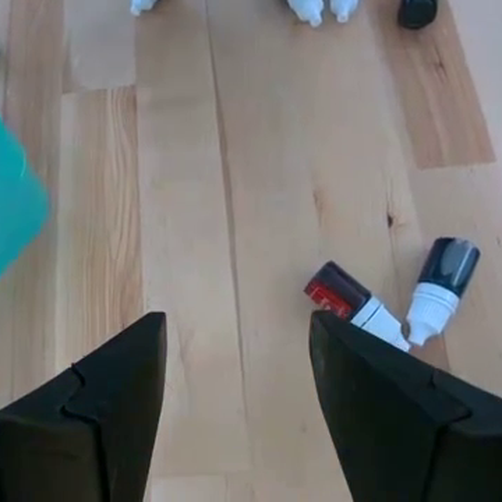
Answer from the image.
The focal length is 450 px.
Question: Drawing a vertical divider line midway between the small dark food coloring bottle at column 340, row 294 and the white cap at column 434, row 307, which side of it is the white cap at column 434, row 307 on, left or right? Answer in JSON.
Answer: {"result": "right"}

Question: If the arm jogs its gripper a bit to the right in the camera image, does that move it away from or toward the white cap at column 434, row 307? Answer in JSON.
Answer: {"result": "toward"}

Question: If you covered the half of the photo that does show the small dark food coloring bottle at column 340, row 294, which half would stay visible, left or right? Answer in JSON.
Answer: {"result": "left"}

